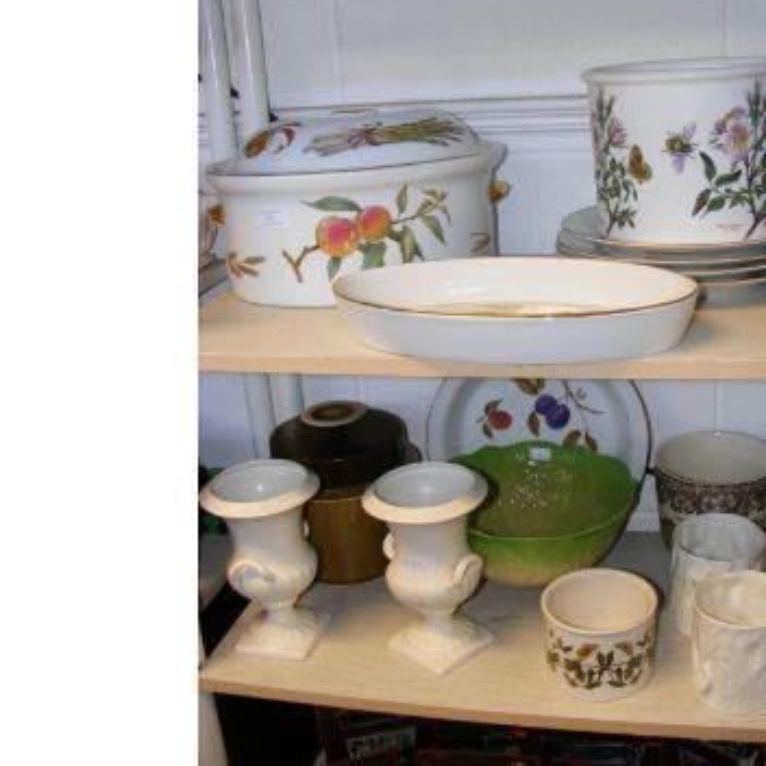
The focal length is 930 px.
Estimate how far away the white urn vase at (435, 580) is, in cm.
89.2
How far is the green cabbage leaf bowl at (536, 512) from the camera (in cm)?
106.9
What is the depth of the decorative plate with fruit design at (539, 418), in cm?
112.0
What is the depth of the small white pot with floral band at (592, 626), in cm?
84.4
